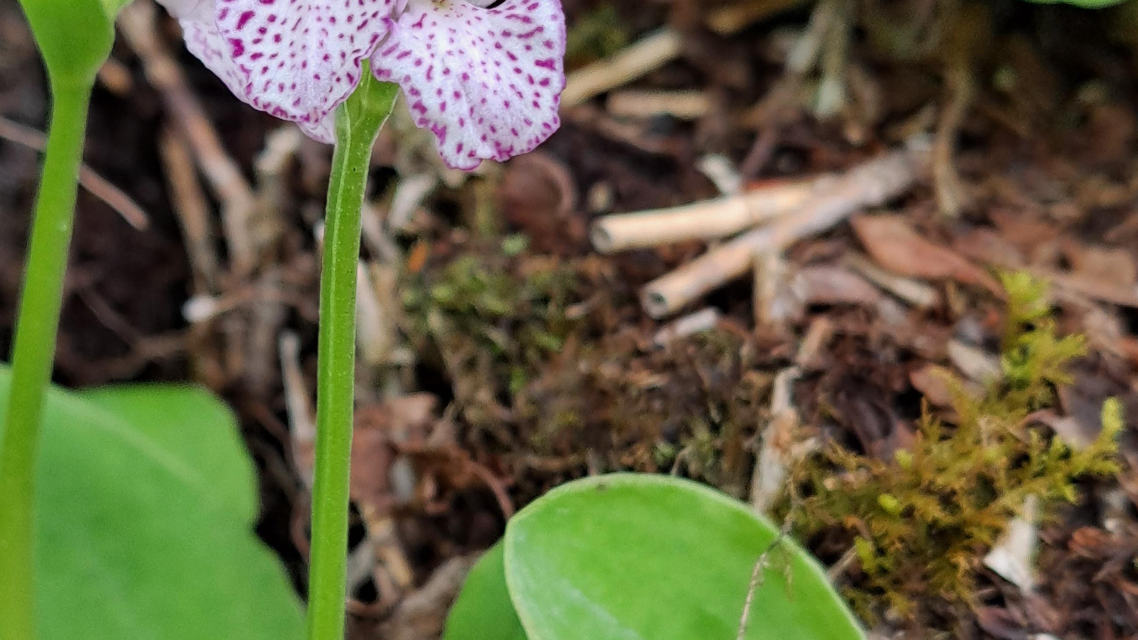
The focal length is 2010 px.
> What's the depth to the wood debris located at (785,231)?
7 inches
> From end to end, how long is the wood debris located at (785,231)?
1 inch
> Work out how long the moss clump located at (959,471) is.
1 inch
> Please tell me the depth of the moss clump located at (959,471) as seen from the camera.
6 inches
